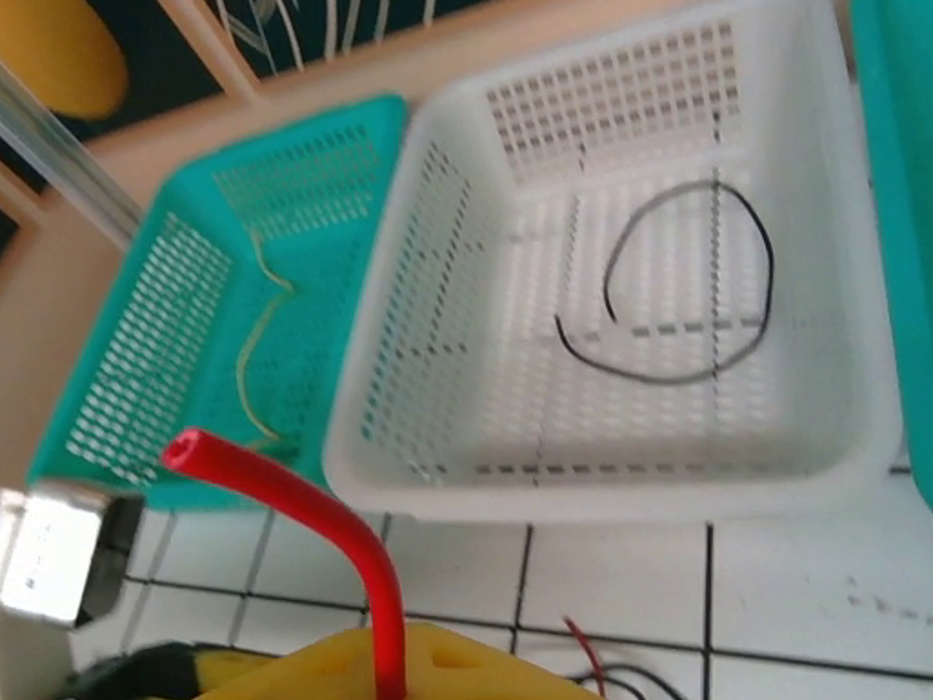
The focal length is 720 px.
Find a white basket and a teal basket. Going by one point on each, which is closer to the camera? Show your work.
White basket: pixel (468, 419), depth ≈ 48.5 cm
Teal basket: pixel (297, 191), depth ≈ 65.5 cm
Compare the depths: 48.5 < 65.5
Answer: white basket
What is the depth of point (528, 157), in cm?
55.5
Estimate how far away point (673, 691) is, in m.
0.351
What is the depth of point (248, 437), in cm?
58.5
